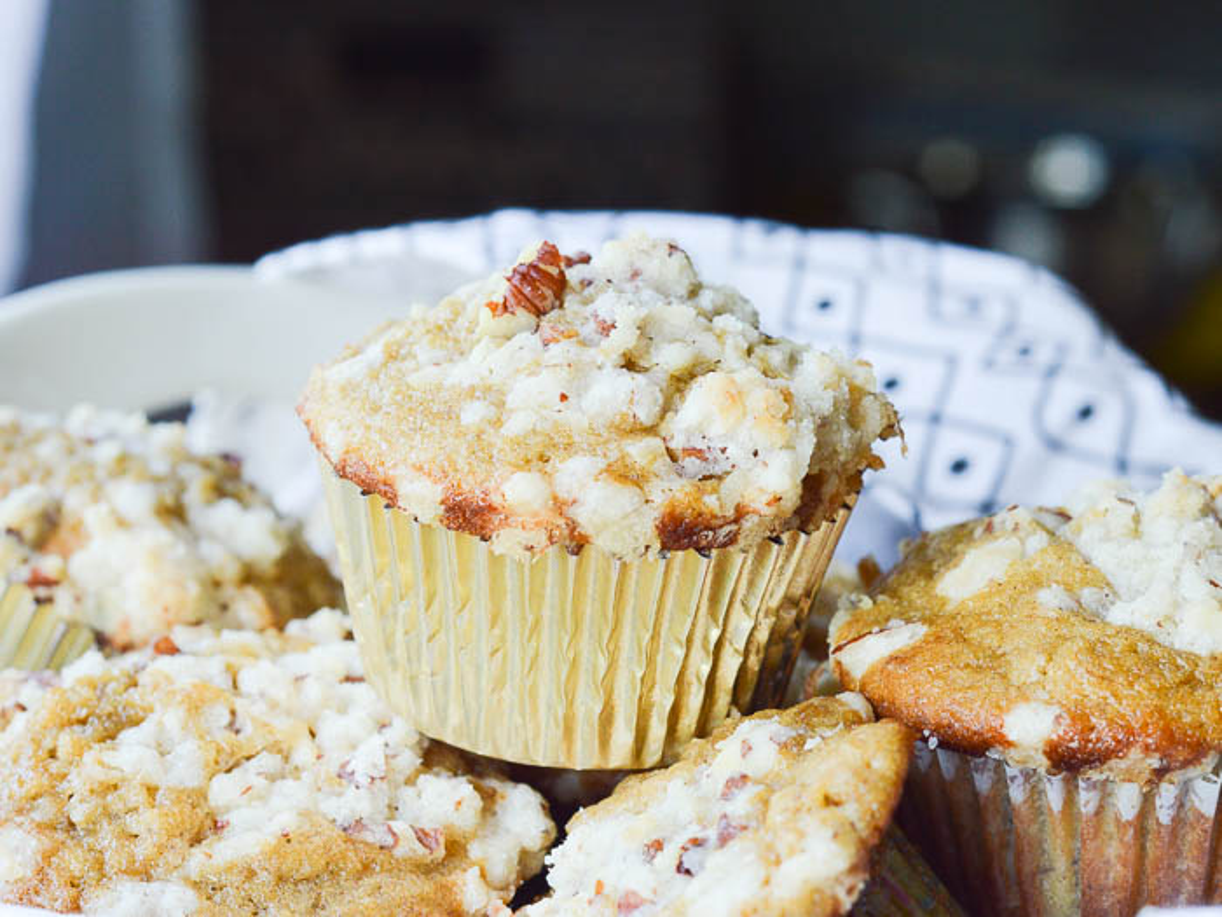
From the image, the width of the muffin at x=587, y=503 is estimated at 7 centimetres.
In this image, the depth of the chopped pecan piece at x=533, y=285 is roughly 27 centimetres.
A string stretched from the chopped pecan piece at x=533, y=285 to the muffin at x=587, y=503 would measure 4 centimetres.
